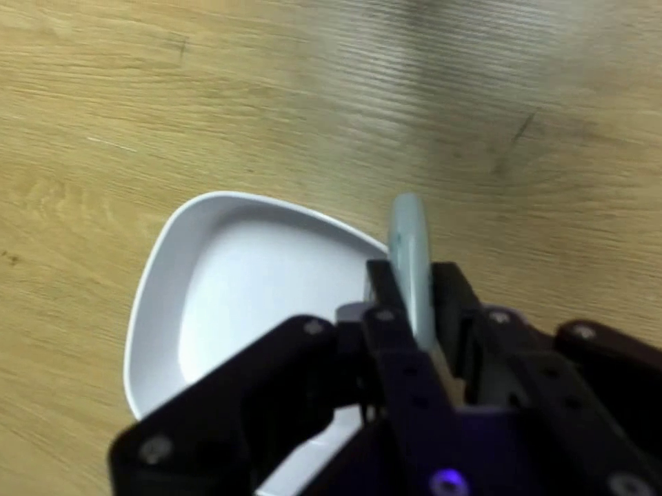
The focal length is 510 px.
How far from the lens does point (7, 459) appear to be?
1.396 feet

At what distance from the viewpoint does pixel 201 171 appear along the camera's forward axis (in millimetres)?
362

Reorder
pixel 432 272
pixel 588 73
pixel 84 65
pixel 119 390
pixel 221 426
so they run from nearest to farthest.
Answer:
pixel 221 426 < pixel 432 272 < pixel 588 73 < pixel 84 65 < pixel 119 390

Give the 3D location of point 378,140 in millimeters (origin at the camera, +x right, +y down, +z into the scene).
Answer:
(31, -71, 337)

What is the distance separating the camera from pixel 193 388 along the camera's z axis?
0.097 metres

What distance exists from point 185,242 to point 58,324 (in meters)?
0.149

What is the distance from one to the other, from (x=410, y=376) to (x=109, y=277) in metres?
0.340

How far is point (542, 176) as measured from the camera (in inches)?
12.70

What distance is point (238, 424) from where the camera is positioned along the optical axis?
0.090 metres

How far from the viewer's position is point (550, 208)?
0.324m

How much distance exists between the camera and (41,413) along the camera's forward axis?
0.411 metres

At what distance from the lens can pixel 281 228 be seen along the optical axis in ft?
1.162

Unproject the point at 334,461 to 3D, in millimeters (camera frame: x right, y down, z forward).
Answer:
(1, 36, 86)

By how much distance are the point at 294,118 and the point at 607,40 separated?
0.197 m

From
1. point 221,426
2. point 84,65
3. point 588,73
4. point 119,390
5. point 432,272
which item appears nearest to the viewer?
point 221,426

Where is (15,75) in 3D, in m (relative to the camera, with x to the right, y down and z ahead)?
(-0.244, -0.134, 0.382)

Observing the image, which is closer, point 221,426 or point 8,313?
point 221,426

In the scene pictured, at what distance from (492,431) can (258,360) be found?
4.8cm

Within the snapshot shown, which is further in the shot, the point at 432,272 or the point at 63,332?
the point at 63,332

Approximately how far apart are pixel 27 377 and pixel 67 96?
23.1 centimetres

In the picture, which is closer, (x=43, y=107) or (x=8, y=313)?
(x=43, y=107)

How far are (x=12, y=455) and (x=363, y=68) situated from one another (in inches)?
16.85

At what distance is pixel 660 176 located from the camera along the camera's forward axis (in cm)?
31.2
